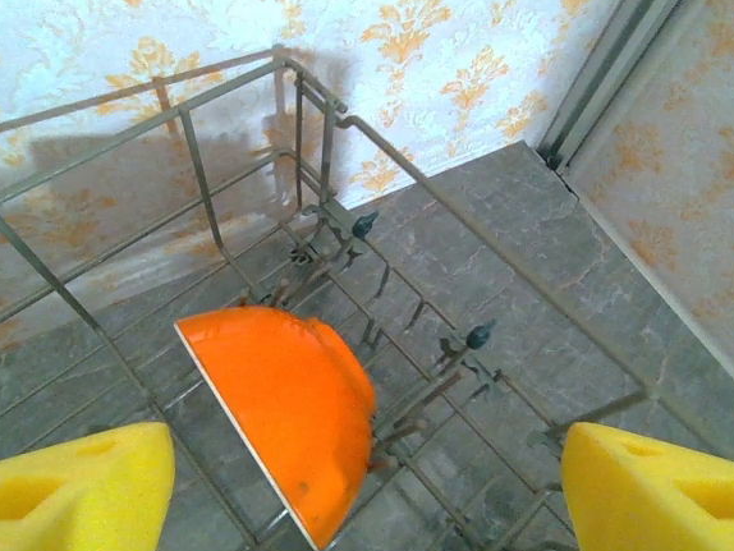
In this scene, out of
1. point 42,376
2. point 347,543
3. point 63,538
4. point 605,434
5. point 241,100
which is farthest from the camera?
point 42,376

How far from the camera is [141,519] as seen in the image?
8.3 cm

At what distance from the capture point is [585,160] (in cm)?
48.6

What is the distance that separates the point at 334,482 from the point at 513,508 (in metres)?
0.17

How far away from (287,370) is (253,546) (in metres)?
0.15

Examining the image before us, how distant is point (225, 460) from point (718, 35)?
0.44m

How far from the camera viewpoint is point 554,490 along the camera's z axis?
1.029 feet

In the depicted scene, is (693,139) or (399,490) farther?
(693,139)

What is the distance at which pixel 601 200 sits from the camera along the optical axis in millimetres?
492

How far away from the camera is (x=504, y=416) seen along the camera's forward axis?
0.34 meters

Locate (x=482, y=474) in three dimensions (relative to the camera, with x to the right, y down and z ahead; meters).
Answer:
(0.075, 0.128, 0.325)

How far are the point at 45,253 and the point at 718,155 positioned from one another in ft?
1.55

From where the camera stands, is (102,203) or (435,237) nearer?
(102,203)

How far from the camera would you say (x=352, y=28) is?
0.27 meters

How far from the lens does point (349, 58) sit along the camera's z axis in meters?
0.28

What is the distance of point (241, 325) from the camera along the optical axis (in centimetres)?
21.0

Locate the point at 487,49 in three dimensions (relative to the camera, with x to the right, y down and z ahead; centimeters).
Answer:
(8.3, -15.6, 33.7)

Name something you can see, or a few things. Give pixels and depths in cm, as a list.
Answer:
- orange bowl (289, 404): 19.0 cm
